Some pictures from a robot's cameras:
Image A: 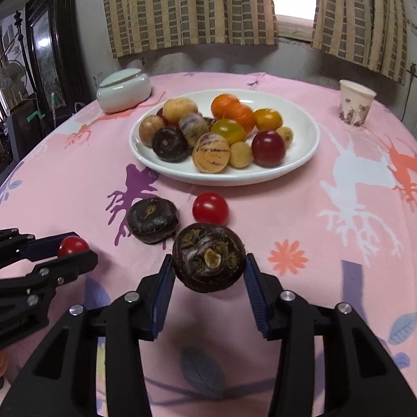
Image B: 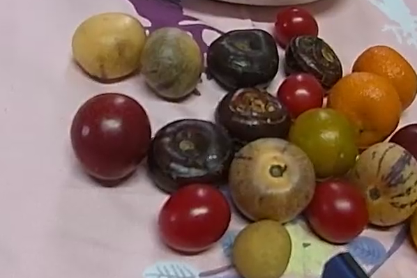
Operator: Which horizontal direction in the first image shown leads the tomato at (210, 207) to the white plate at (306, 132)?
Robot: Right.
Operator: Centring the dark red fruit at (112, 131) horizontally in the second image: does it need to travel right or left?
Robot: Right.
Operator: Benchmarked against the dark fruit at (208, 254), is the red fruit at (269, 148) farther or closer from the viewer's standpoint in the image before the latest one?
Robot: Farther.
